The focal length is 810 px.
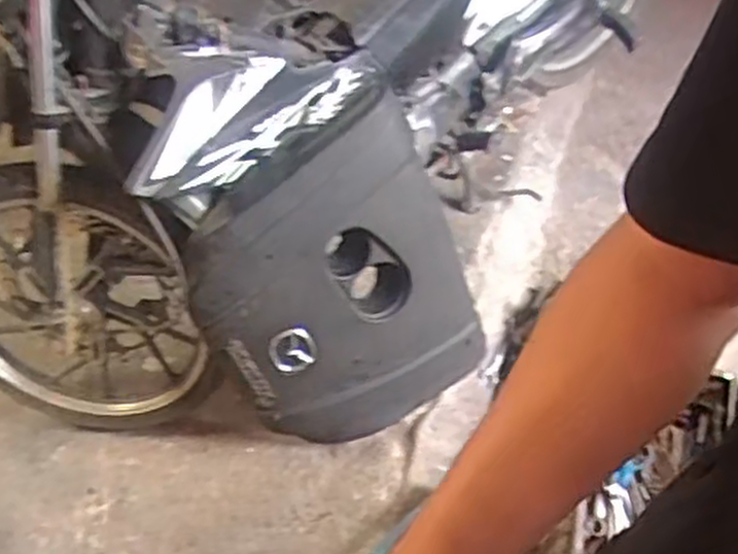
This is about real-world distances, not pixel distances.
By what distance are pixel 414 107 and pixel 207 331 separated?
0.54 metres

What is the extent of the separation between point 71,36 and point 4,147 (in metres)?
0.22

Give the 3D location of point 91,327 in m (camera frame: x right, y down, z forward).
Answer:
(-0.449, 0.082, 1.304)

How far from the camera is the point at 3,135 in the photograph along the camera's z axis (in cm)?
106.7

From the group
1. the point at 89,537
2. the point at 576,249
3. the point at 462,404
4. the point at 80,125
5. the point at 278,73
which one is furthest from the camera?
the point at 576,249

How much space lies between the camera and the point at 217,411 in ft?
4.74

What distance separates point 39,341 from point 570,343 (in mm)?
1162

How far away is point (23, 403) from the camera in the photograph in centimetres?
144.0

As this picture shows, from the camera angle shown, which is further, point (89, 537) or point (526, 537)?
point (89, 537)

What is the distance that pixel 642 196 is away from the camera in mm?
396

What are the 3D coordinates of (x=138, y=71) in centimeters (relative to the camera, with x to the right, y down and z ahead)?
(-29.8, -26.5, 104.3)

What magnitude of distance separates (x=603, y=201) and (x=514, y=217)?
0.26 metres

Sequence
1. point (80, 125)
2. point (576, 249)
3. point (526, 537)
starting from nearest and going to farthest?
1. point (526, 537)
2. point (80, 125)
3. point (576, 249)

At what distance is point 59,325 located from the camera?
4.046 ft

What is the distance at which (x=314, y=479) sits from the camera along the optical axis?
55.22 inches

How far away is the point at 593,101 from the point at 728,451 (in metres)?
1.69

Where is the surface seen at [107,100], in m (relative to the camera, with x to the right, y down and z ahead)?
(-0.352, -0.238, 1.088)

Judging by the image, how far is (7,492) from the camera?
137.9cm

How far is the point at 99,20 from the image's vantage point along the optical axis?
97.9cm

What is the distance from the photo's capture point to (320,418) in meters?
1.35

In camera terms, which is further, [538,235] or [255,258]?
[538,235]

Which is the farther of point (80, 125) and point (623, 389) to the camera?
point (80, 125)

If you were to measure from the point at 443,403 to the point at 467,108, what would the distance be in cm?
55.2
